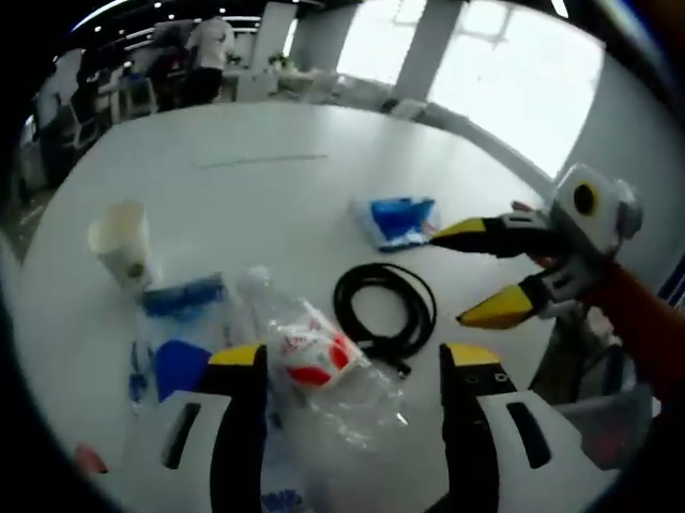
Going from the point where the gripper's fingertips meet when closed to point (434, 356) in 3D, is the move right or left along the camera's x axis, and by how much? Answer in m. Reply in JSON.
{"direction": "right", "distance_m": 0.090}

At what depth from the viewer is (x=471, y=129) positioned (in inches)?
75.54

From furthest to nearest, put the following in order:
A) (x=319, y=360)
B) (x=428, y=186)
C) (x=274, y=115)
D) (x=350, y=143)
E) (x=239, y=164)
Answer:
(x=274, y=115)
(x=350, y=143)
(x=428, y=186)
(x=239, y=164)
(x=319, y=360)

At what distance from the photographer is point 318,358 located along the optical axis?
5.32 inches

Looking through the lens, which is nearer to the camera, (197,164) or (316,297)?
(316,297)

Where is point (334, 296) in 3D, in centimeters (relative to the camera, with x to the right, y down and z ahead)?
(-1.7, 4.7, 22.7)

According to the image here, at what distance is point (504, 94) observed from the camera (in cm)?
147.3

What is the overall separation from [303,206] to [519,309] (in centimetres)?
29.7

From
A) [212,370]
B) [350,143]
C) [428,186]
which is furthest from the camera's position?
[350,143]

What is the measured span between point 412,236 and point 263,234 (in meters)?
0.21

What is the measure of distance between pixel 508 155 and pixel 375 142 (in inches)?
73.55

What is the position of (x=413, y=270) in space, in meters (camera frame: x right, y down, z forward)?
(0.083, 0.027, 0.295)

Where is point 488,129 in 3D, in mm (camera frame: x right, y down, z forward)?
(1417, -1249, 1794)

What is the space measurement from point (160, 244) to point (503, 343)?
46.7 centimetres

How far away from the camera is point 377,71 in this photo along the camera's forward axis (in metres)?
2.70

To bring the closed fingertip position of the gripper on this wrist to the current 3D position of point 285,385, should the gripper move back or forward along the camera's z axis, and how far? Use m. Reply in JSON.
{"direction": "forward", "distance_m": 0.029}

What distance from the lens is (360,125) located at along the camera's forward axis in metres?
0.78

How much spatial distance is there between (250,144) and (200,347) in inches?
17.65

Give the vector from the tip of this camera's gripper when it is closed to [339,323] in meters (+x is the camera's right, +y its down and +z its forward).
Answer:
(-0.009, 0.019, 0.085)

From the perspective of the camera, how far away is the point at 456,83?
186.9 centimetres

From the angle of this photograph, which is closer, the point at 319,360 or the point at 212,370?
the point at 212,370

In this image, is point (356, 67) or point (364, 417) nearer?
point (364, 417)

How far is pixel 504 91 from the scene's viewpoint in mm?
1456

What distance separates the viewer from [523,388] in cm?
19.4

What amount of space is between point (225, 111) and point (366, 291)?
0.80m

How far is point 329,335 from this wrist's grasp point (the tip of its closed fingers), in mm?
31

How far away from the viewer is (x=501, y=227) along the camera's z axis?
16.5 cm
